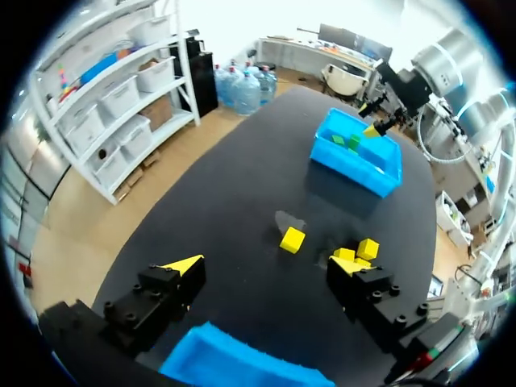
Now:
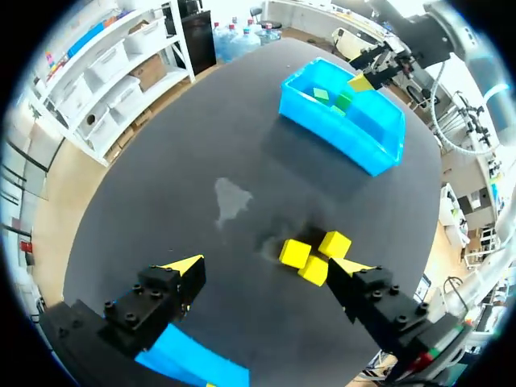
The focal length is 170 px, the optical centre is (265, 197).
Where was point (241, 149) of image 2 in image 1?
[289, 188]
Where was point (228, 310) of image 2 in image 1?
[297, 317]
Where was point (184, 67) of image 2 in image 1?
[189, 110]
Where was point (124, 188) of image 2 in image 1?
[179, 222]
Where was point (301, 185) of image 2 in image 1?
[336, 211]
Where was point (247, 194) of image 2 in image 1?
[301, 222]
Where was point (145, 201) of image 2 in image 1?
[208, 233]
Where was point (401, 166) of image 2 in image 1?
[402, 186]
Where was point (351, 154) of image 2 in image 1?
[365, 184]
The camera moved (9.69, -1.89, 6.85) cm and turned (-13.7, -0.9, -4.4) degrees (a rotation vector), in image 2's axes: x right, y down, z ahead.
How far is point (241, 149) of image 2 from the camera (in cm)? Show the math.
Match in image 1: (289, 188)
Lens distortion: small
Without the rotation = (289, 188) rotated by (13.7, 0.9, 4.4) degrees = (295, 148)
Parallax in x = 295 - 241 = 54 px
Pixels from centre = 295 - 265 = 30 px
Depth = (focal length × move right - pixels from centre × move ahead) / parallax = (170 × 9.69 - 30 × 6.85) / 54 = (1647.3 - 205.5) / 54 = 1441.8 / 54 = 26.7 cm
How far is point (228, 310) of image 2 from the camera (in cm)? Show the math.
Match in image 1: (297, 317)
Lens distortion: too large to triangulate
Depth ≈ 19.9 cm
